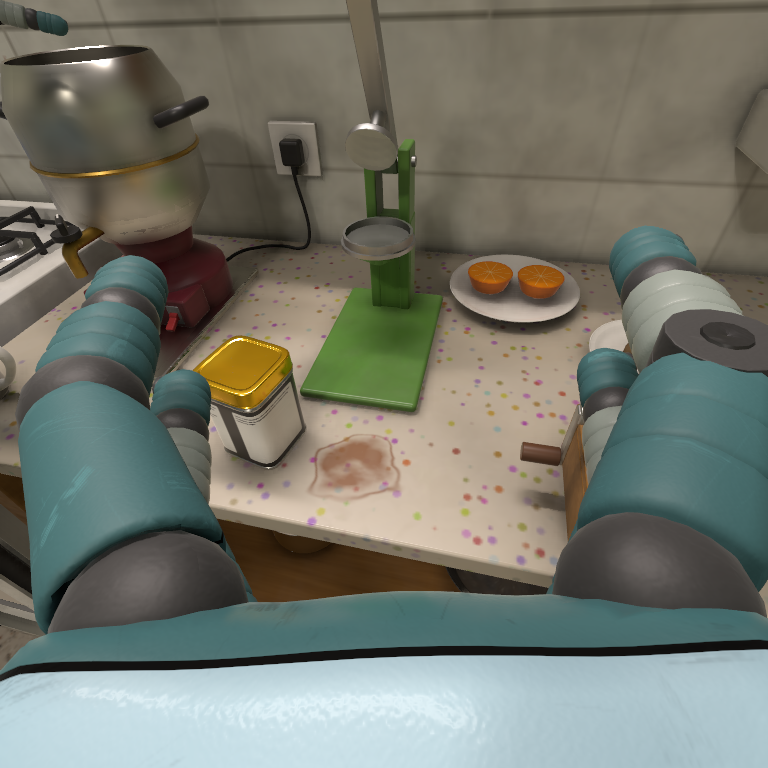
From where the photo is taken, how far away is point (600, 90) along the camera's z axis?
0.611 meters

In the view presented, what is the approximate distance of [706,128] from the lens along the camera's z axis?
61.3 centimetres

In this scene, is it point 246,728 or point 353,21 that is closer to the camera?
point 246,728

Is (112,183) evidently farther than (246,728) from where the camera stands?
Yes

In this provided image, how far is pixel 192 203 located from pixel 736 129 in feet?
2.473

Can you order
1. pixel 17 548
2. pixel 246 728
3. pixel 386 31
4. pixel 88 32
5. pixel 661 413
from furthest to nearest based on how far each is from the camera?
1. pixel 17 548
2. pixel 88 32
3. pixel 386 31
4. pixel 661 413
5. pixel 246 728

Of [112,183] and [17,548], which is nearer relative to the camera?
[112,183]

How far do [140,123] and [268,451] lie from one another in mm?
403

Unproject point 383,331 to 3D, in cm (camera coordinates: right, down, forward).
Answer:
(-0.1, -7.5, 62.8)

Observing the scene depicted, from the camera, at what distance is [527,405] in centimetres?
53.3

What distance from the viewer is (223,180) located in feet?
2.724

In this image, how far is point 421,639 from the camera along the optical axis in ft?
0.110

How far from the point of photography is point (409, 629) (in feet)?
0.114

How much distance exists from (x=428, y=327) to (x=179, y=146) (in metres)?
0.396

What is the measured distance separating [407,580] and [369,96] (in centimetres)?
86.8

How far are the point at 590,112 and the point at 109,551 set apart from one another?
78.4cm

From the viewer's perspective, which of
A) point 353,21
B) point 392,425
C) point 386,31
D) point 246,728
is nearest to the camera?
point 246,728

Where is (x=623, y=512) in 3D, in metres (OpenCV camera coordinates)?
(0.027, 0.014, 0.049)

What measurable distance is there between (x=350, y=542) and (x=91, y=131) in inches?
20.60

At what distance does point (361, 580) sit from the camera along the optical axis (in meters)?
0.941

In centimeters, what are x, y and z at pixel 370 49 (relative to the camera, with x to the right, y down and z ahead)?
(-1.2, -30.9, 40.4)

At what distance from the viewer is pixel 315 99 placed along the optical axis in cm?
70.0

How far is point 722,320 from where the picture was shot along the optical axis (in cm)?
7.3
